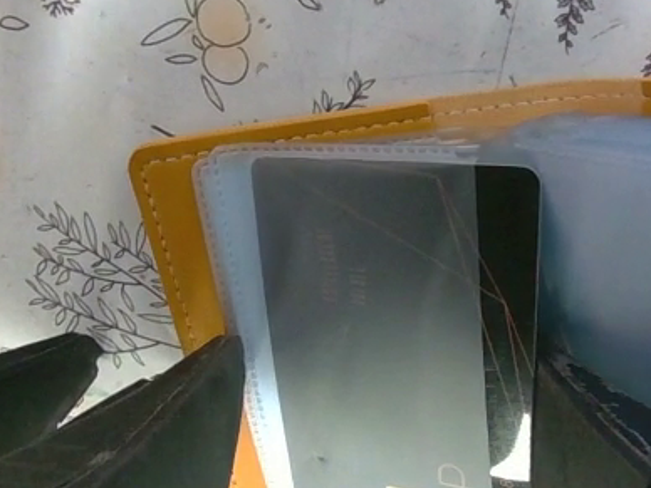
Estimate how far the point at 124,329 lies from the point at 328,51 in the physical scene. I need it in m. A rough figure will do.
I'd say 0.08 m.

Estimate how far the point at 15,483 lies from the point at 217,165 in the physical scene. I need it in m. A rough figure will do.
I'd say 0.07 m.

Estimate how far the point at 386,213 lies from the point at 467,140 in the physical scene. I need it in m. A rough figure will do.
I'd say 0.02 m.

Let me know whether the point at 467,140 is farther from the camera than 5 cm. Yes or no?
Yes

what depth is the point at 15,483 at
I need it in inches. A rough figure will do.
That's 3 in.

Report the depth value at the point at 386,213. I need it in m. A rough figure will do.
Close to 0.13 m.

